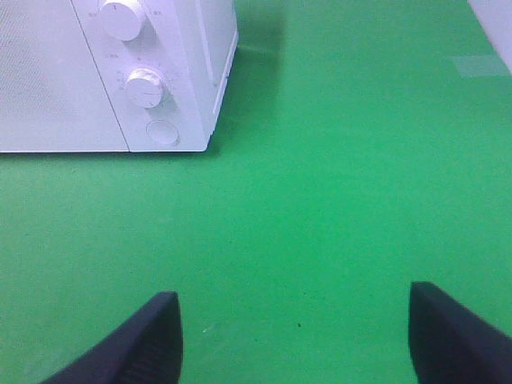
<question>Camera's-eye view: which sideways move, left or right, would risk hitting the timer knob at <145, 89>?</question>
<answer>left</answer>
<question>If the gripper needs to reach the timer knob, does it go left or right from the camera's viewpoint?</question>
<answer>left</answer>
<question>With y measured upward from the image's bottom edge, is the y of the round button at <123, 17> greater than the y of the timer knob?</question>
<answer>yes</answer>
